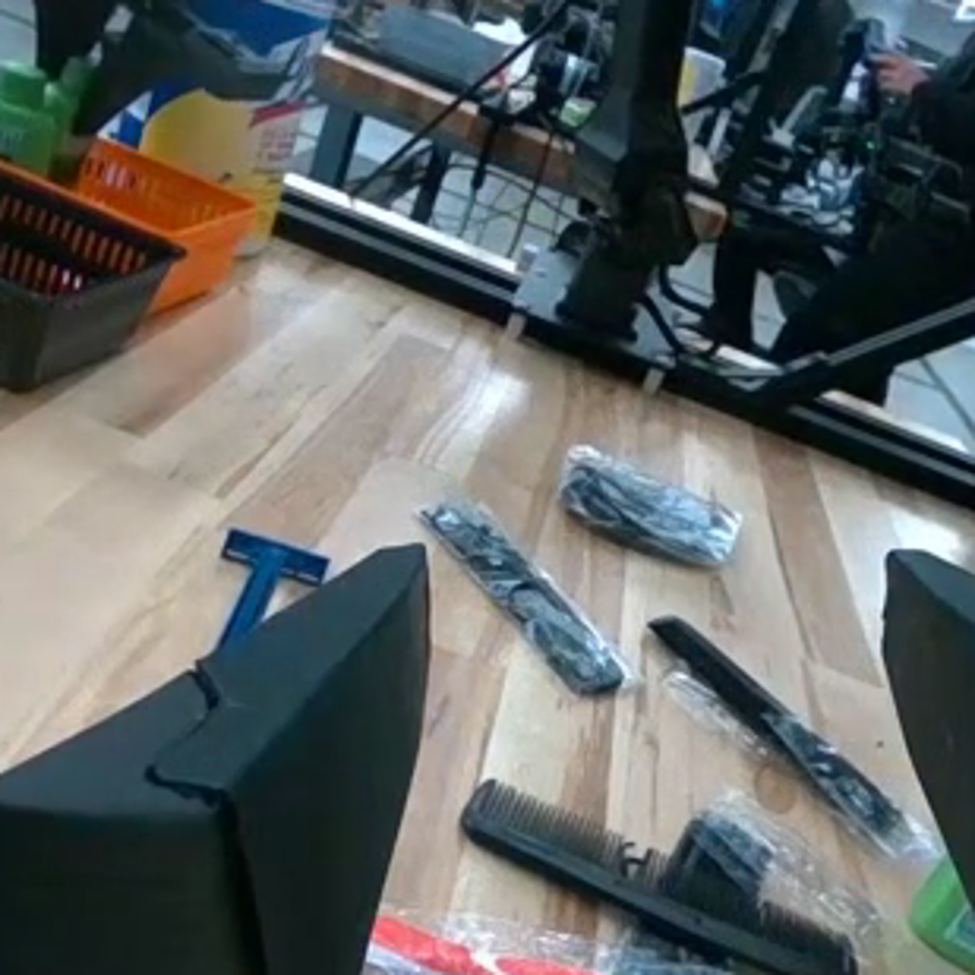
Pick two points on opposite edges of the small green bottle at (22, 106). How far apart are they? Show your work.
True span ≈ 4.9 cm
Edge pixels: (5, 159), (35, 69)
Span in pixels = √((35 - 5)² + (159 - 69)²) = 95 px
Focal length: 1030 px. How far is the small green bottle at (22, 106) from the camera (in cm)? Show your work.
Depth = focal length × true span / span in pixels = 1030 × 4.9 / 95 = 53.1 cm
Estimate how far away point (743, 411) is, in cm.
78.4
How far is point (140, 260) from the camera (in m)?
0.509
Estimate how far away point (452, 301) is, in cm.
77.2
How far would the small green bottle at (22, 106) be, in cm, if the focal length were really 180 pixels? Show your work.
Depth = focal length × true span / span in pixels = 180 × 4.9 / 95 = 9.3 cm
